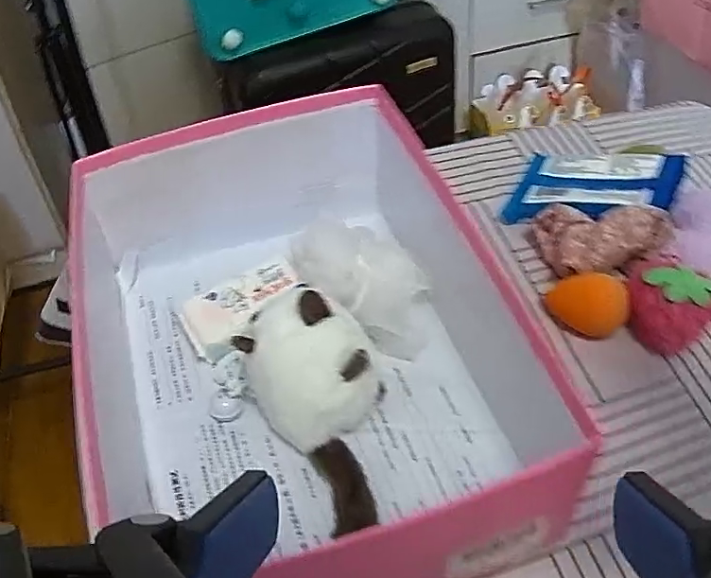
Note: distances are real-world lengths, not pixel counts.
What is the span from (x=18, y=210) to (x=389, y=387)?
1.144 metres

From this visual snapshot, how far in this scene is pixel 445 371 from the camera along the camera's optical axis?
0.418 metres

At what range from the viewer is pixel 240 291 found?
0.446 metres

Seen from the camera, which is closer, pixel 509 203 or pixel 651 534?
pixel 651 534

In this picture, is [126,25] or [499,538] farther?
[126,25]

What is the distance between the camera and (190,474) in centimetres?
38.2

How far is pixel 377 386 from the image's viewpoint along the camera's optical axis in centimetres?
37.6

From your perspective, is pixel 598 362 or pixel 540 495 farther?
pixel 598 362

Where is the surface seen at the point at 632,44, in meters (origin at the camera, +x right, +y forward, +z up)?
(0.532, 1.254, 0.488)

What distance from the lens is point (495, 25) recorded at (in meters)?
1.290

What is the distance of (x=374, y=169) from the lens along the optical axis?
0.489 meters

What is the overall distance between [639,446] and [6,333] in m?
1.297

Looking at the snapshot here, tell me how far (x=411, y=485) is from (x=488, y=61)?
1.152 m

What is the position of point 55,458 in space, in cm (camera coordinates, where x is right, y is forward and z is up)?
(-53.9, 114.9, -29.1)

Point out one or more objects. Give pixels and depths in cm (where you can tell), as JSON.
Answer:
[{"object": "pink box", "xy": [557, 380], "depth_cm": 29.0}, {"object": "black suitcase", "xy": [350, 62], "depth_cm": 97.9}, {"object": "blue pack", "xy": [593, 180], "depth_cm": 49.0}, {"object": "small packet", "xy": [237, 303]}, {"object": "white puff", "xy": [360, 270], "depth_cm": 42.1}, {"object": "plush strawberry", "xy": [672, 303], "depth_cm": 39.8}]

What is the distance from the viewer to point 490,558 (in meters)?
0.308

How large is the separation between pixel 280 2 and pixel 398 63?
20.0cm

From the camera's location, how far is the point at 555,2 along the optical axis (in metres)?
1.293
